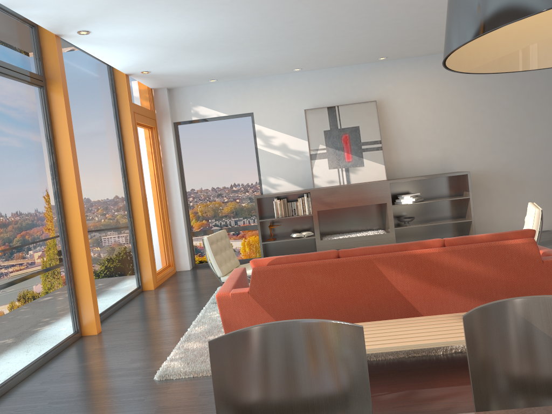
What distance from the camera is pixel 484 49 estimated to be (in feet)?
3.18

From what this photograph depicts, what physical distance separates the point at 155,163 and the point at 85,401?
5099 millimetres

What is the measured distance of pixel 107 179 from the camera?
6.26 meters

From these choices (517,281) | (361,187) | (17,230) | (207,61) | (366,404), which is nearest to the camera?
(366,404)

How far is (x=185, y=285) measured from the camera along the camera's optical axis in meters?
7.01

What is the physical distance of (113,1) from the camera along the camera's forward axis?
13.9ft

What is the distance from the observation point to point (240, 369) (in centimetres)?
152

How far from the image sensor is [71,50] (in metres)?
5.66

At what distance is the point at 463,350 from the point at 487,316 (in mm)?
2268

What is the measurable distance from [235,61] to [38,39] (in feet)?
8.95

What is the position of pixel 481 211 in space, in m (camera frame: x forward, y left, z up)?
(8.11, -3.49, -0.14)

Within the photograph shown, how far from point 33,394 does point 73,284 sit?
1.50m

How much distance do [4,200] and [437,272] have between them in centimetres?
357

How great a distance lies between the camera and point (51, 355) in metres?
4.45

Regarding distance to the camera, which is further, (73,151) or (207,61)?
(207,61)

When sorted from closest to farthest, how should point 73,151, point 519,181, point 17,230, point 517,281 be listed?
1. point 517,281
2. point 17,230
3. point 73,151
4. point 519,181

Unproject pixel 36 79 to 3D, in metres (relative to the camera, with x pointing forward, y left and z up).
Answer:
(4.74, 2.38, 1.22)

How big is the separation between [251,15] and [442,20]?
8.50 ft

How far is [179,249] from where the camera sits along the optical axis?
326 inches

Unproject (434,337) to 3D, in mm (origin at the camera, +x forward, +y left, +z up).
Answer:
(2902, -964, -819)

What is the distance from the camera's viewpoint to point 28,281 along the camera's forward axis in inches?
168

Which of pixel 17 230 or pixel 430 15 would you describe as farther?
pixel 430 15
